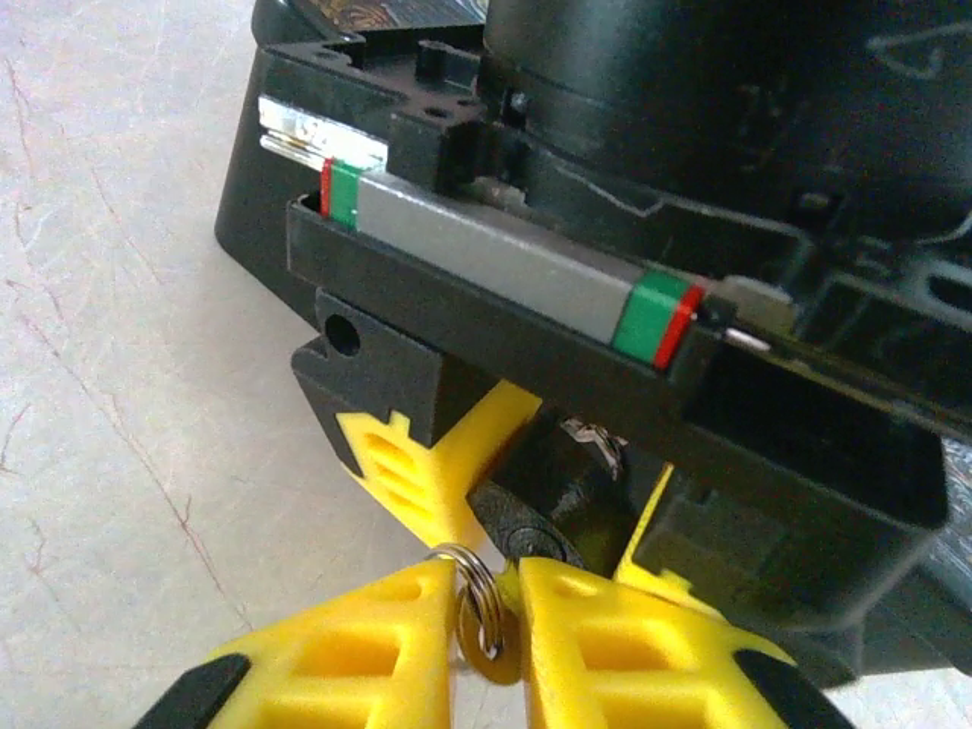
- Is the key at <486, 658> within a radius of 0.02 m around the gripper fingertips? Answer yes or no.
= yes
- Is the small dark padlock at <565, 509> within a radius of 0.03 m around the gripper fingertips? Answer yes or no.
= yes
